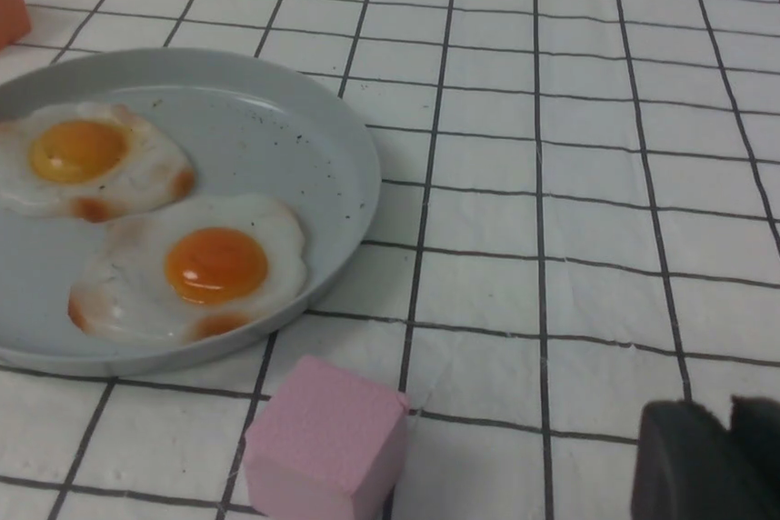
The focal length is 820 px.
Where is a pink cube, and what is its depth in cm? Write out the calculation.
Pixel: (328, 431)
Edges: (259, 415), (394, 485)
Size in the image = √((394 − 259)² + (485 − 415)²) = 152 px
True size ≈ 4.5 cm
Depth = focal length × true size ÷ size in the image = 820 × 4.5 ÷ 152 = 24.3 cm
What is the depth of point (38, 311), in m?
0.293
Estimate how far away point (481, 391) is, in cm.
27.6
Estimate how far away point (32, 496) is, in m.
0.244
